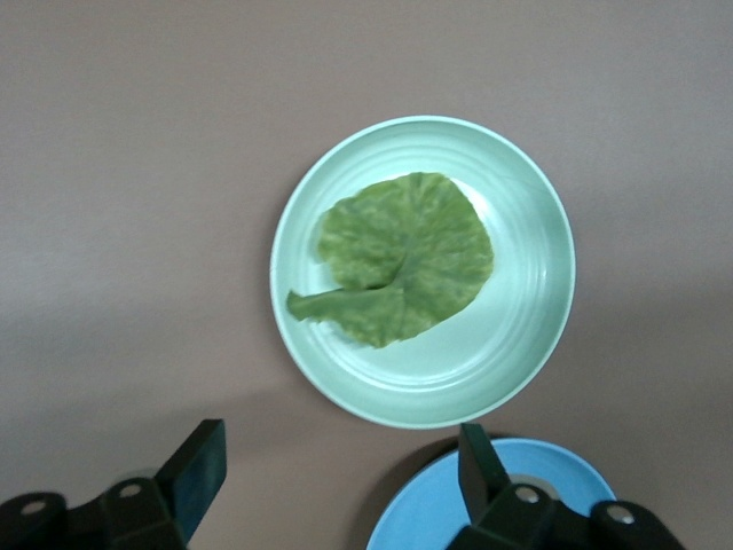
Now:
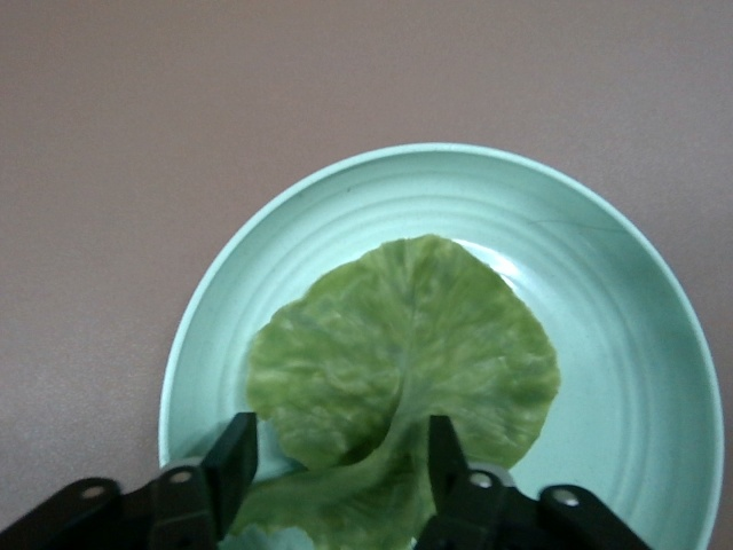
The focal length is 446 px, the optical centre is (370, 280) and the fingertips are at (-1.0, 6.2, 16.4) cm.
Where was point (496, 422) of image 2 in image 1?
[452, 287]
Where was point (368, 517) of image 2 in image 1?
[375, 320]
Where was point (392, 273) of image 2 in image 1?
[411, 191]
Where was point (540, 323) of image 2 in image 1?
[489, 237]
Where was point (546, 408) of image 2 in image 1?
[482, 284]
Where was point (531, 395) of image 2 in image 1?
[475, 276]
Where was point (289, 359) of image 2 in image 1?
[343, 230]
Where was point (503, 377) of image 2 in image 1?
[461, 264]
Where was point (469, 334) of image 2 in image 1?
[447, 236]
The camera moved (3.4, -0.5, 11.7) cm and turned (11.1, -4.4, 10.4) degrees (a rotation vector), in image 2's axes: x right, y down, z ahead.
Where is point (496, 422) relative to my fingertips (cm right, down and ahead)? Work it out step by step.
In image 1: (452, 287)
Lens distortion: small
With the camera's turn undone = (452, 287) rotated by (-11.1, 4.4, -10.4) degrees = (498, 356)
Shift in y = 356 - 422 = -66 px
Pixels from centre = 356 - 280 = 76 px
Depth = (focal length × move down - pixels from centre × move ahead) / shift = (446 × (-0.5) - 76 × 11.7) / (-66) = (-223 - 889.2) / (-66) = -1112.2 / (-66) = 16.9 cm
Right of the camera = (x - centre x) × depth / focal length = (496 - 370) × 16.9 / 446 = 4.8 cm
Down from the camera = (y - centre y) × depth / focal length = (422 - 280) × 16.9 / 446 = 5.4 cm
From the fingertips = (right, down, depth) - fingertips = (4.8, 5.4, 16.9) - (-1.0, 6.2, 16.4) = (5.8, -0.8, 0.5) cm
Between the fingers? no
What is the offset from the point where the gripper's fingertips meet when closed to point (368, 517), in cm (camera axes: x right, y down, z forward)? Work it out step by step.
In image 1: (375, 320)
Lens distortion: small
With the camera's turn undone = (375, 320) rotated by (-11.1, 4.4, -10.4) degrees = (426, 405)
Shift in y = 405 - 517 = -112 px
Pixels from centre = 405 - 280 = 125 px
Depth = (focal length × move down - pixels from centre × move ahead) / shift = (446 × (-0.5) - 125 × 11.7) / (-112) = (-223 - 1462.5) / (-112) = -1685.5 / (-112) = 15.0 cm
Right of the camera = (x - centre x) × depth / focal length = (368 - 370) × 15.0 / 446 = -0.1 cm
Down from the camera = (y - centre y) × depth / focal length = (517 - 280) × 15.0 / 446 = 8.0 cm
From the fingertips = (right, down, depth) - fingertips = (-0.1, 8.0, 15.0) - (-1.0, 6.2, 16.4) = (0.9, 1.8, -1.4) cm
Between the fingers? maybe
